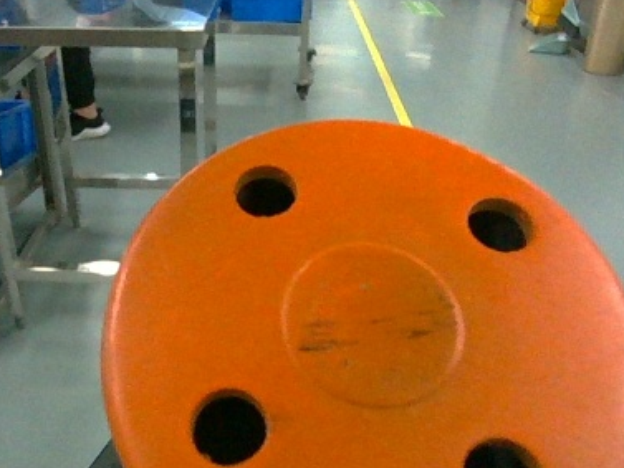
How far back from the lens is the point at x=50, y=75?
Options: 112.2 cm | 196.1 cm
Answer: 196.1 cm
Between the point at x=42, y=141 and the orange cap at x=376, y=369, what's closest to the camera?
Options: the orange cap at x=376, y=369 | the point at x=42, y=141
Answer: the orange cap at x=376, y=369
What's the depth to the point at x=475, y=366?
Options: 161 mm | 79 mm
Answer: 79 mm
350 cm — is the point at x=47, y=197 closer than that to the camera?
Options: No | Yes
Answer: Yes
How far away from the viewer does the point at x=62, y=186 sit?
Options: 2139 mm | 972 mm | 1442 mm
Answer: 2139 mm
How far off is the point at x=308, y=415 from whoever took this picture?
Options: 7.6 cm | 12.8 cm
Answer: 7.6 cm
